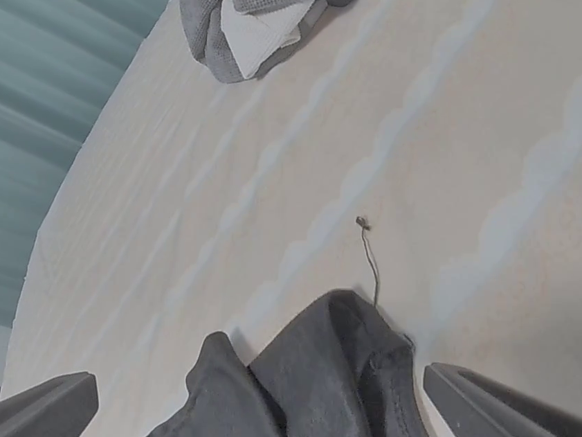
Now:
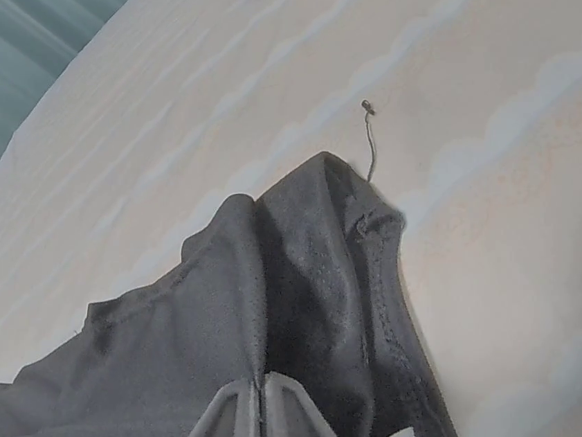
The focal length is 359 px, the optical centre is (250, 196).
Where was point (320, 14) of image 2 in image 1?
[299, 109]
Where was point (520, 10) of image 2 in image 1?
[494, 87]
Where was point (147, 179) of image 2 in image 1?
[173, 298]
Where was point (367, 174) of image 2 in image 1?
[373, 298]
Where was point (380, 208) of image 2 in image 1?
[390, 339]
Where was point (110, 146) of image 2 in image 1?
[131, 258]
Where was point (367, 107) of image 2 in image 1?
[361, 223]
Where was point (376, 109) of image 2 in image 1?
[371, 224]
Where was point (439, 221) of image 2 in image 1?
[446, 345]
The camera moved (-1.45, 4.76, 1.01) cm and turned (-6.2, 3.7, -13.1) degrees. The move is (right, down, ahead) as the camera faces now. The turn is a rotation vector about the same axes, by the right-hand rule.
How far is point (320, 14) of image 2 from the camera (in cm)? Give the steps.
In image 1: (299, 109)
Lens distortion: too large to triangulate
Estimated depth ≈ 23.4 cm
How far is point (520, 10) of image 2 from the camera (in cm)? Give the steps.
In image 1: (494, 87)
Lens distortion: too large to triangulate
Estimated depth ≈ 13.0 cm
